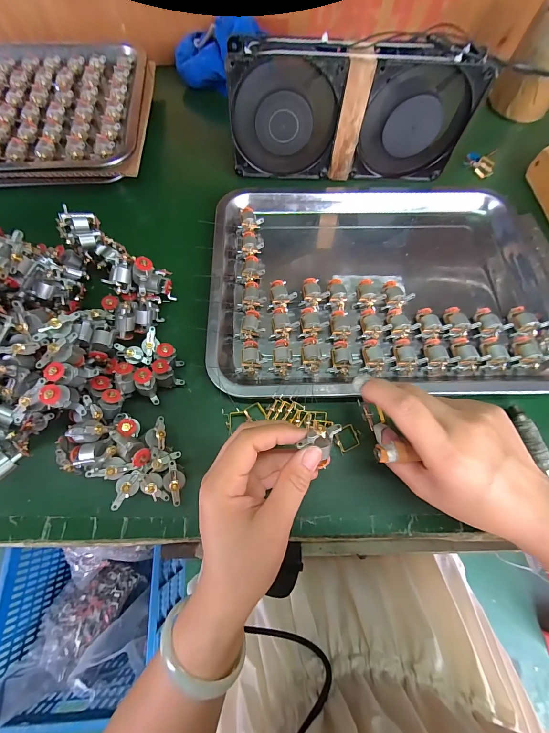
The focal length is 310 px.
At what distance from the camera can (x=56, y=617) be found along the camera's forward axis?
73.0 cm

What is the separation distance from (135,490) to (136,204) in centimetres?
38.0

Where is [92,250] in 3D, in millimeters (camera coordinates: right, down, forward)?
(-187, -119, 318)

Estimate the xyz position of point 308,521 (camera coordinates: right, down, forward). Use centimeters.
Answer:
(2.8, 12.6, 25.1)

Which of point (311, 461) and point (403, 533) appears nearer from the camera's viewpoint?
point (311, 461)

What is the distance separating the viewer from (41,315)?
23.8cm

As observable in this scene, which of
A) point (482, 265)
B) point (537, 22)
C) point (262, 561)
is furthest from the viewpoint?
point (537, 22)

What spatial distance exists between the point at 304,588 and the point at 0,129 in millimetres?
673

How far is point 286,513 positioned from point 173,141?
1.873 ft

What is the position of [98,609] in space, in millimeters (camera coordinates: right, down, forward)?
(-432, 597, 760)

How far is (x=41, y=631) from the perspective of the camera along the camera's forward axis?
29.09 inches

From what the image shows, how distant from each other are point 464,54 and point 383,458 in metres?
0.409

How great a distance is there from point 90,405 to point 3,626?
78.5cm

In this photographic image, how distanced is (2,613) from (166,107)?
1.037 m

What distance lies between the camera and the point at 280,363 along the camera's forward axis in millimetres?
290

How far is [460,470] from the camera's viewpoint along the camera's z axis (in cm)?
18.1

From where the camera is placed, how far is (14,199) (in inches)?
16.08

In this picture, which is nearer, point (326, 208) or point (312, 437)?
point (312, 437)

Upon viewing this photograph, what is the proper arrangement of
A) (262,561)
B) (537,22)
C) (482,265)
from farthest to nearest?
(537,22)
(482,265)
(262,561)

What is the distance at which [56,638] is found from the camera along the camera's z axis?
0.693 meters

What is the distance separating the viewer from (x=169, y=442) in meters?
0.275

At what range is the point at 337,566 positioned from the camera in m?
0.423

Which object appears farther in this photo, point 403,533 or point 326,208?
point 326,208
